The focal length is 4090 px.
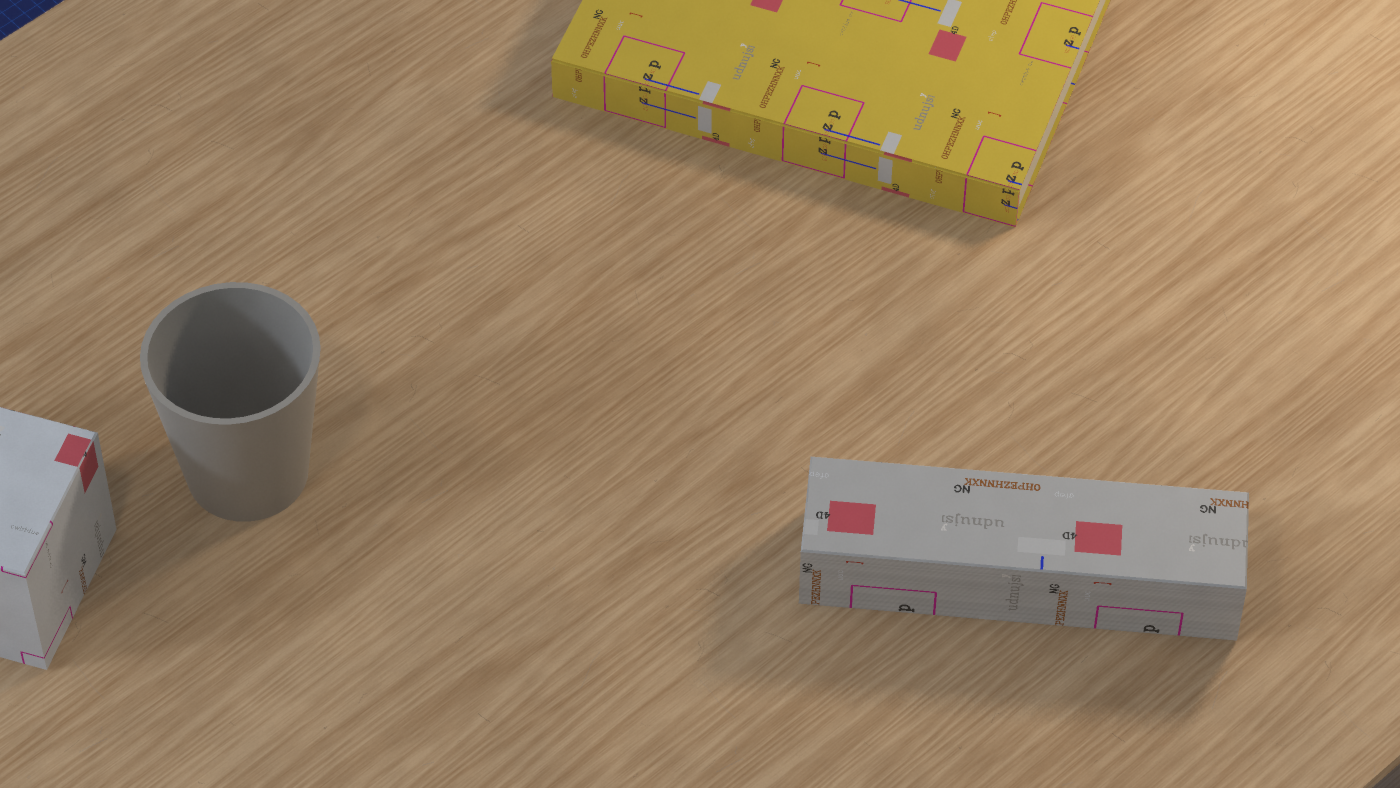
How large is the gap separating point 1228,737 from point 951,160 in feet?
0.98

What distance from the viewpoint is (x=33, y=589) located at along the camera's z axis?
1.61m

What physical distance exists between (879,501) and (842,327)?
126 mm

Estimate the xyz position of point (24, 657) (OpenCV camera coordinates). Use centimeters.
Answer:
(-27.2, 10.6, 164.7)

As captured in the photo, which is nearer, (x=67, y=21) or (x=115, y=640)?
(x=115, y=640)

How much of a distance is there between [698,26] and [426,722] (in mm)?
370

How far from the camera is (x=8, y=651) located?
164.8 cm

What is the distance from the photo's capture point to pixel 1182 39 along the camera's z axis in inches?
73.18

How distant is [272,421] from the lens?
5.354ft

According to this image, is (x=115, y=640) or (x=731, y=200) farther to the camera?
(x=731, y=200)

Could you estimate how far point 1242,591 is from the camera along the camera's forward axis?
1.63 meters

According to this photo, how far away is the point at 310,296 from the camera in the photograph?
5.799 feet

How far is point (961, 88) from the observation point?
1.81 m

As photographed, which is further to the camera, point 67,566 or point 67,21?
point 67,21

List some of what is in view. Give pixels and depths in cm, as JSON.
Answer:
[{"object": "cup", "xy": [236, 376], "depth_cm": 170.1}]

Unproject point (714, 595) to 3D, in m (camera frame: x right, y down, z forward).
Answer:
(0.006, 0.083, 1.673)

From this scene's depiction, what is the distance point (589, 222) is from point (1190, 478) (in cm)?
28.9

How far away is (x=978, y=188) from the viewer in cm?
178.0
